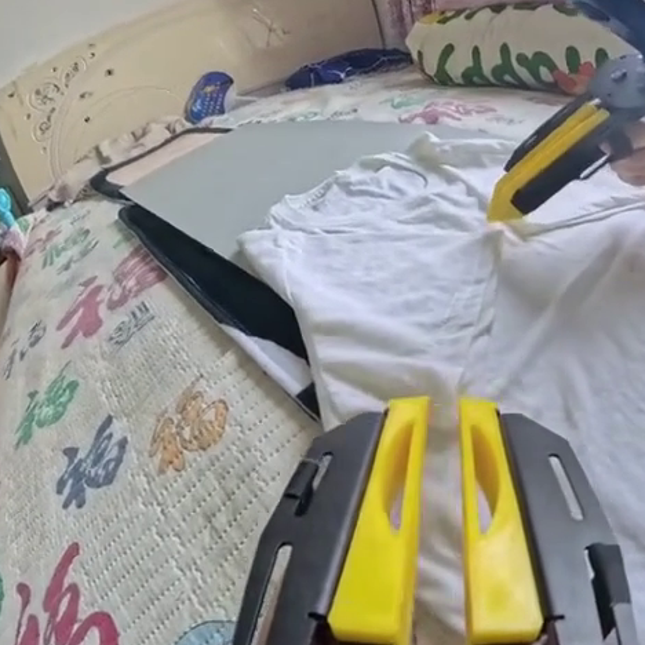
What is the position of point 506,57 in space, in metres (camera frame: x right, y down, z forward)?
(0.561, -0.982, 1.122)

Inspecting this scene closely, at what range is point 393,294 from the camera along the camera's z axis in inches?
13.24

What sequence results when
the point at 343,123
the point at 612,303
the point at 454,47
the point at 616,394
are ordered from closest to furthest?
the point at 616,394 → the point at 612,303 → the point at 343,123 → the point at 454,47

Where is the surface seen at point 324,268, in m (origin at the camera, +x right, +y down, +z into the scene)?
(0.001, -0.055, 0.402)

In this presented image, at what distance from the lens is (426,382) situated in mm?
253

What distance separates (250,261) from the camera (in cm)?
46.9

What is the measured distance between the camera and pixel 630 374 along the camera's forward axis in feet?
0.66

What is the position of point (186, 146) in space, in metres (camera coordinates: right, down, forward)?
(-0.556, -0.681, 1.453)

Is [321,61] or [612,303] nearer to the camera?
[612,303]

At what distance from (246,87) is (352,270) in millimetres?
2322

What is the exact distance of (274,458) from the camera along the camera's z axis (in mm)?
263

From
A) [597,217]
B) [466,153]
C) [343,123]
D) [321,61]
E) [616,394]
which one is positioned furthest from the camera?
[321,61]

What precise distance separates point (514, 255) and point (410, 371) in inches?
6.72

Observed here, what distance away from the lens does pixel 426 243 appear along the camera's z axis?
15.35 inches

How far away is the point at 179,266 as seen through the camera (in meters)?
0.55

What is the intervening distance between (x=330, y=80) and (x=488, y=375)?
217.7 centimetres

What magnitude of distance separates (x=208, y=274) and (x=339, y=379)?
0.894ft

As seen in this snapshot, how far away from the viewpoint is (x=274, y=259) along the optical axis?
0.45m

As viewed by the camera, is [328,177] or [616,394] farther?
[328,177]

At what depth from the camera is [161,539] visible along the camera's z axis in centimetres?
24.6

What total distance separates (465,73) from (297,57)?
4.504 ft

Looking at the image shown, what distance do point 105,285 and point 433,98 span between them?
1.03 meters
